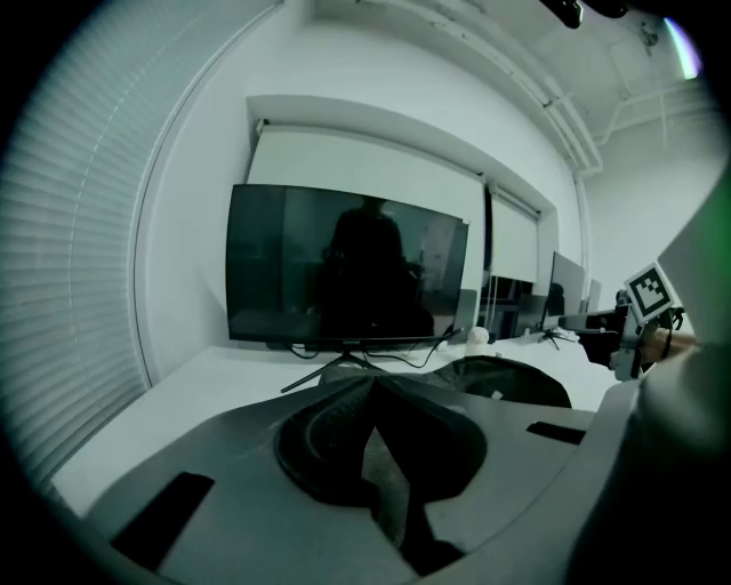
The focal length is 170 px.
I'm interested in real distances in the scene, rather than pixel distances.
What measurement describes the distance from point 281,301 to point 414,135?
3.122 ft

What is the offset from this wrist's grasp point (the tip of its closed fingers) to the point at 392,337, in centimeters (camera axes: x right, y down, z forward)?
(5.6, 7.0, 33.8)

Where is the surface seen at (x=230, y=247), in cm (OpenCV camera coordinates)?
(-30.8, -9.8, 31.9)

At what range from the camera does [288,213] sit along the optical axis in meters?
0.34

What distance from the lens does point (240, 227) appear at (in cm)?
31.7

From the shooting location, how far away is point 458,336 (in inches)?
26.11

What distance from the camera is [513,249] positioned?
1.04 meters

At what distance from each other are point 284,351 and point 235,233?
0.39 metres

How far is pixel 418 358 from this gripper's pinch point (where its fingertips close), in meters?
0.53

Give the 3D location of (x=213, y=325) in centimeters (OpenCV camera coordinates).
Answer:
(-59.8, 13.0, 52.6)

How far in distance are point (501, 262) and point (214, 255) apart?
1.58 metres

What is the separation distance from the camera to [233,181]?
21.44 inches

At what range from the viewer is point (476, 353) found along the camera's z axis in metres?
0.47

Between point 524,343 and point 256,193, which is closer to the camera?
point 256,193

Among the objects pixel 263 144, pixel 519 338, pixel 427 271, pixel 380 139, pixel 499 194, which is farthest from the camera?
pixel 499 194

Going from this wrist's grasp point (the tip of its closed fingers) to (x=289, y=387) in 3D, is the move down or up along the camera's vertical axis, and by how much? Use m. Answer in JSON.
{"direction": "down", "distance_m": 0.175}

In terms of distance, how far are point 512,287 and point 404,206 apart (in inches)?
52.57

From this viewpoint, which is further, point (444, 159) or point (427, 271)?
point (444, 159)

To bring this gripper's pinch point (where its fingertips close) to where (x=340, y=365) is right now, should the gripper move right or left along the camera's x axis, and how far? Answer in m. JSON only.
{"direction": "left", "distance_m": 0.087}

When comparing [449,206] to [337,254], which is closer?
[337,254]

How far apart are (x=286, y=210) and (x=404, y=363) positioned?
21.39 inches

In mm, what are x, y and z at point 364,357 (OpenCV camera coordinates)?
(-12, 217, 548)

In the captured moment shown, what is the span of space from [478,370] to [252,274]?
552 millimetres

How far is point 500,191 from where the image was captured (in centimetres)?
93.0

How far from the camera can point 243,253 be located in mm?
329

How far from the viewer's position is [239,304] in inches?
13.58

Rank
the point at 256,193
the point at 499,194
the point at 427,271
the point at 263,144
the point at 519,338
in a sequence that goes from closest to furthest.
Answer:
the point at 256,193
the point at 427,271
the point at 263,144
the point at 519,338
the point at 499,194
